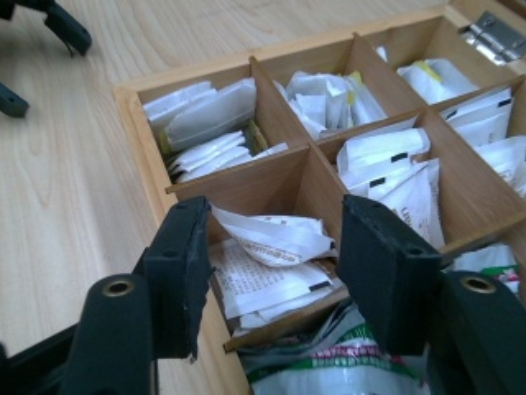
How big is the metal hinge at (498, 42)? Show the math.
Physical size ≈ 3.5 cm
Opposite edges: (473, 25), (519, 56)
Apparent size = √((519 − 473)² + (56 − 25)²) = 55 px
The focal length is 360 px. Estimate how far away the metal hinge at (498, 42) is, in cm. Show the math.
Distance from the camera = focal length × physical size ÷ apparent size = 360 × 3.5 ÷ 55 = 22.9 cm
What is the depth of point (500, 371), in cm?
4.7
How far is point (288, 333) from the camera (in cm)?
12.6
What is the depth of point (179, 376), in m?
0.183
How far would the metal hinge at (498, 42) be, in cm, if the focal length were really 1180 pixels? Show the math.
Distance from the camera = focal length × physical size ÷ apparent size = 1180 × 3.5 ÷ 55 = 75.1 cm
